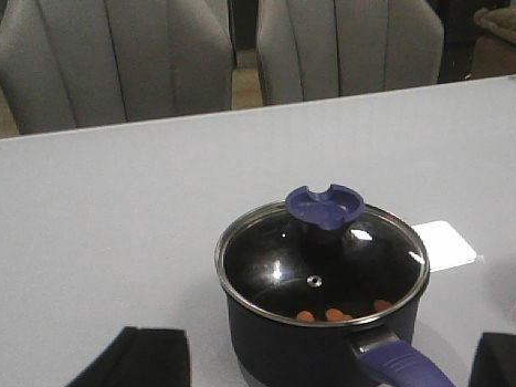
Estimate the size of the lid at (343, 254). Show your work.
Physical size ≈ 16.5 cm
Edge pixels: (217, 263), (424, 249)
Size in the image = √((424 - 217)² + (263 - 249)²) = 207 px
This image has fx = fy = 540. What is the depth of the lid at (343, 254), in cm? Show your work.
Depth = focal length × physical size / size in the image = 540 × 16.5 / 207 = 43.0 cm
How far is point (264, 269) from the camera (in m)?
0.420
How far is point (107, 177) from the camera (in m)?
0.706
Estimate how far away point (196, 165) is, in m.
0.740
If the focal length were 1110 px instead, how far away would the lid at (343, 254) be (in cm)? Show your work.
Depth = focal length × physical size / size in the image = 1110 × 16.5 / 207 = 88.5 cm
